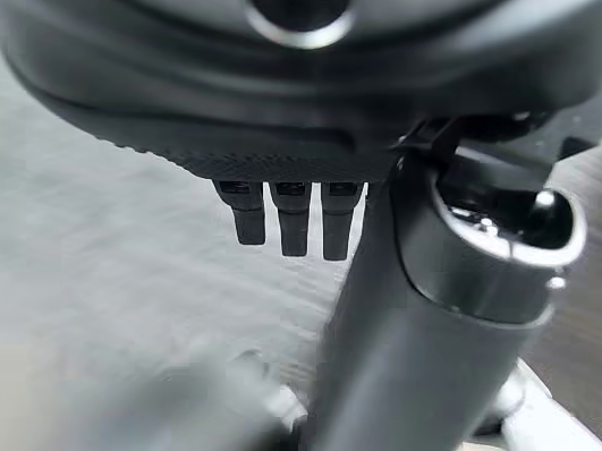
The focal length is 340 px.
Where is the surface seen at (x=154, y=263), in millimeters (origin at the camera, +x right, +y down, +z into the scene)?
(-244, 65, 604)

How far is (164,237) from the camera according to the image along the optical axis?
601mm

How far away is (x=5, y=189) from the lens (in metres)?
0.574

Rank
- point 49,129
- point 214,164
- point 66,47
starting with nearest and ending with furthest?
point 66,47
point 214,164
point 49,129

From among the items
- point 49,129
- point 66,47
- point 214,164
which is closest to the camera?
point 66,47

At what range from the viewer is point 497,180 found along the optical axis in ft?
0.193

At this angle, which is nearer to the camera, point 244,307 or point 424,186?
point 424,186

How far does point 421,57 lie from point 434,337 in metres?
0.051

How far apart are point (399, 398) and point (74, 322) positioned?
0.667 metres

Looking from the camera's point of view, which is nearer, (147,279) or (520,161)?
(520,161)

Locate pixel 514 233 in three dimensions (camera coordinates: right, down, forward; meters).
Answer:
(0.039, 0.002, 0.060)

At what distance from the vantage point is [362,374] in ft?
0.270

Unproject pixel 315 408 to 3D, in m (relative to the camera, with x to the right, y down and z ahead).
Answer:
(0.005, 0.057, 0.106)

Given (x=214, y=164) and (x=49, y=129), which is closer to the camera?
(x=214, y=164)

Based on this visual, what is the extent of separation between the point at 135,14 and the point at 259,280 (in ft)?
1.923

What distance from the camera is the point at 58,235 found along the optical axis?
0.588 m

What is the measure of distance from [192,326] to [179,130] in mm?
605

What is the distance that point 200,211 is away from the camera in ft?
1.970

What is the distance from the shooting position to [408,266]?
6.4 cm

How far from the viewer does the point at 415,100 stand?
0.055 meters

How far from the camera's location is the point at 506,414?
0.285m

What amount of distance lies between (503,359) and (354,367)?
3.4 cm

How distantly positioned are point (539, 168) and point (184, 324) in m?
0.635
